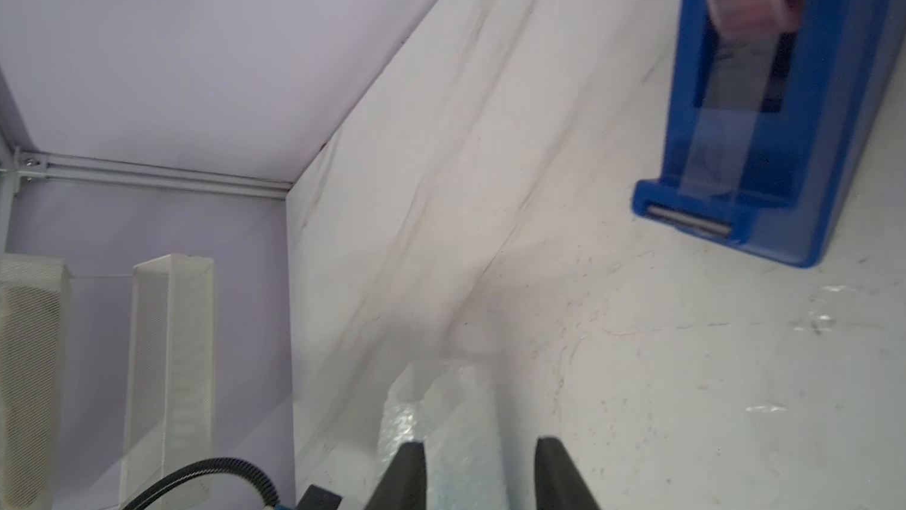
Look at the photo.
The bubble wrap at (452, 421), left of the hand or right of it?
left

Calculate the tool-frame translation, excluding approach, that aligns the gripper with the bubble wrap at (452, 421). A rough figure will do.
left 2 cm, then down 13 cm

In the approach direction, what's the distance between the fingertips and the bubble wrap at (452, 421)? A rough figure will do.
around 12 cm

